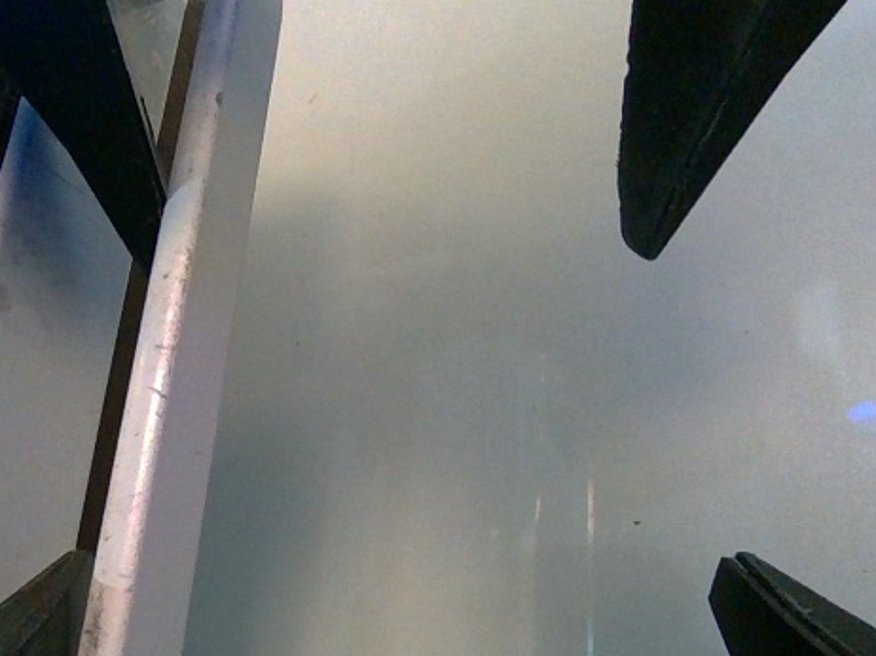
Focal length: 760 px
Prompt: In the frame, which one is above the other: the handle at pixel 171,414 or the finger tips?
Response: The handle at pixel 171,414 appears above the finger tips in the frame.

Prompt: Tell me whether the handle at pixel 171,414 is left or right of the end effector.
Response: My answer: left.

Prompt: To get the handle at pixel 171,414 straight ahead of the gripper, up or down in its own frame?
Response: It's up in the gripper's frame.

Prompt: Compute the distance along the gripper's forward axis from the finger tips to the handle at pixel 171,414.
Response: Looks like 0.6 centimetres.

